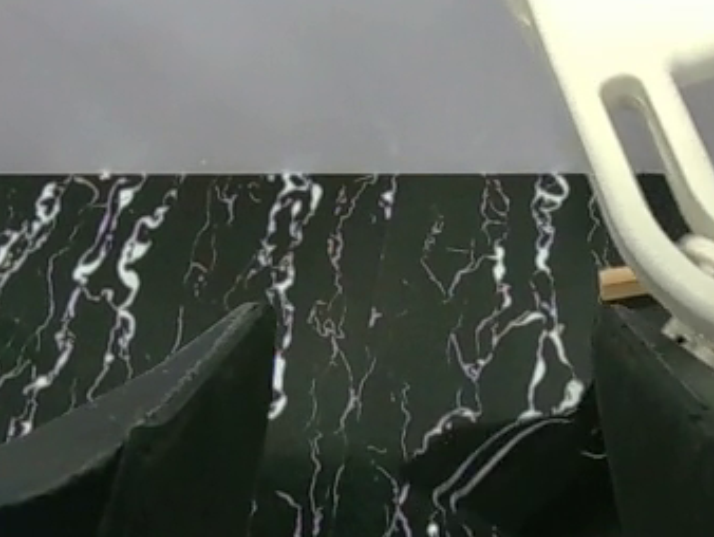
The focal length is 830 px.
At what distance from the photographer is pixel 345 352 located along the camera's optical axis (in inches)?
24.73

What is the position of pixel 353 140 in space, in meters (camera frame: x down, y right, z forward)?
(-0.103, -0.002, 0.663)

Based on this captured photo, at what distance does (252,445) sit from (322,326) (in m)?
0.505

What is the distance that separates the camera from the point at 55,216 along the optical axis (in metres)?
0.765

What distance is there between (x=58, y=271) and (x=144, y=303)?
0.095 m

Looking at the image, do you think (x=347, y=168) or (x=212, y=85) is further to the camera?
(x=347, y=168)

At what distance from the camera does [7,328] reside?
718 millimetres

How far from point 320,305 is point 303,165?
0.130 m

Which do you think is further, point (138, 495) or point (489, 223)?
point (489, 223)

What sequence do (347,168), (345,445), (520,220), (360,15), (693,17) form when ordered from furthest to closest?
(347,168) > (520,220) > (345,445) > (360,15) > (693,17)

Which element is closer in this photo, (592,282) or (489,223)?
(592,282)

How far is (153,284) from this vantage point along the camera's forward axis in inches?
27.65

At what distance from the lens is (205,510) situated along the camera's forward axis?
0.366 feet

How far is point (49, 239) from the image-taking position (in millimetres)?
754

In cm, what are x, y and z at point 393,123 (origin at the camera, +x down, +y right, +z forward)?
(-11.2, 2.9, 63.3)

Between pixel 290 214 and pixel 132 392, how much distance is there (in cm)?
59.7

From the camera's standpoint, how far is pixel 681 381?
101 millimetres

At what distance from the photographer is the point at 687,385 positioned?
99 mm

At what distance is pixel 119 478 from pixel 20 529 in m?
0.018

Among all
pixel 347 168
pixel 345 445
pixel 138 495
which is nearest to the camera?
pixel 138 495

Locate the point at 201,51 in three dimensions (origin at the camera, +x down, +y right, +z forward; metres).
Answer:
(-0.154, -0.109, 0.592)

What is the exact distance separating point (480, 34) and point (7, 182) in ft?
1.617

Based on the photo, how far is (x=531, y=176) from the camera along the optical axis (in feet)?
2.164
